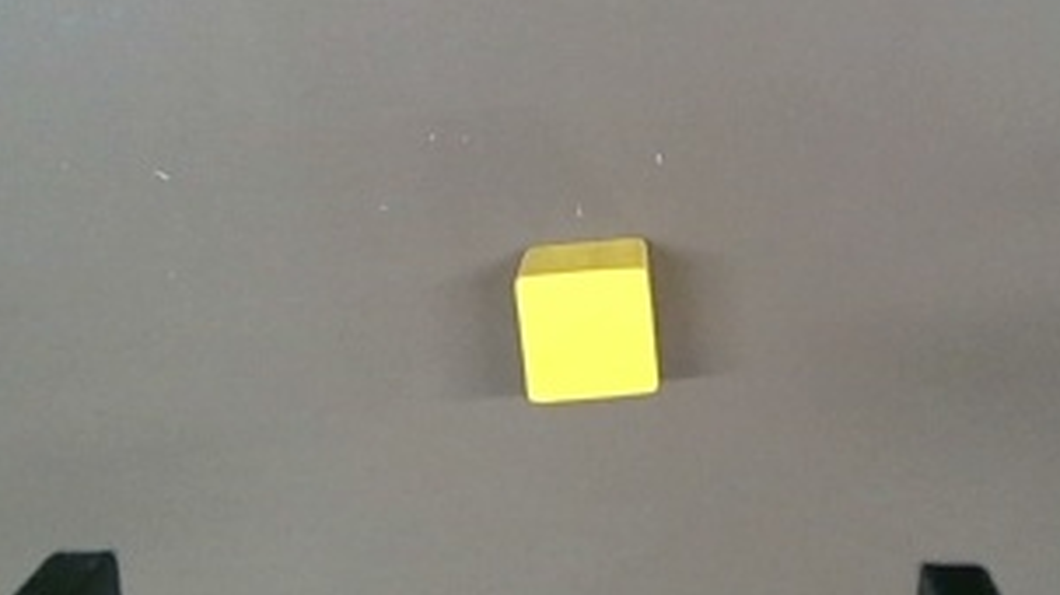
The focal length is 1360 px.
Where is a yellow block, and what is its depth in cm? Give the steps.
Location: (585, 292)
Opposite edges: (518, 327), (650, 315)
Apparent size = √((650 − 518)² + (327 − 315)²) = 133 px
True size ≈ 4.9 cm
Distance = focal length × true size / apparent size = 1360 × 4.9 / 133 = 50.1 cm
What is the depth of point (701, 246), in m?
0.54
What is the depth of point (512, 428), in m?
0.56
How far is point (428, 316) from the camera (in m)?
0.55
